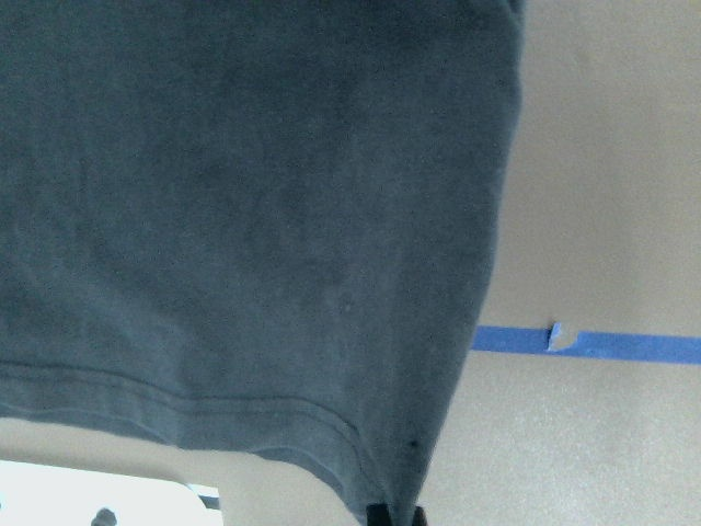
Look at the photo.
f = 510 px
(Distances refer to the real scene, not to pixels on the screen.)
| measured distance the point at x=135, y=183 to the point at x=525, y=423 | 17.3 centimeters |
| far object the point at x=138, y=320 vs the point at x=209, y=64 | the point at x=138, y=320 |
| Euclidean distance the point at x=53, y=391 to the point at x=138, y=320 | 5.7 centimeters |
| the point at x=416, y=60 depth estimate | 16.1 centimeters |
| camera depth of the point at x=53, y=391 | 21.8 centimeters |
| depth to the point at x=135, y=183 | 19.2 centimeters |
| distance camera to the point at x=583, y=397 | 18.4 centimeters |
| real distance the point at x=416, y=60 to the point at x=209, y=64 | 7.1 centimeters |
